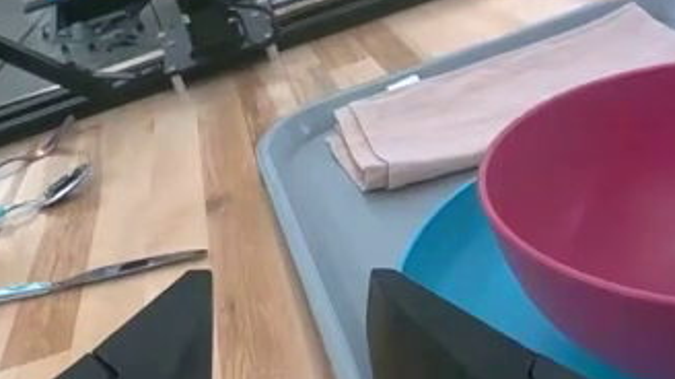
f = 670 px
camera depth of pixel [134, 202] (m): 0.507
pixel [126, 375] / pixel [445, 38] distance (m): 0.611
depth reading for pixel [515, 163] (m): 0.277
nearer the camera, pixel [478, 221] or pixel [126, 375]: pixel [126, 375]
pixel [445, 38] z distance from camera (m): 0.644
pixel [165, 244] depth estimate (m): 0.445
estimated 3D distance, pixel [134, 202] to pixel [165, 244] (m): 0.080
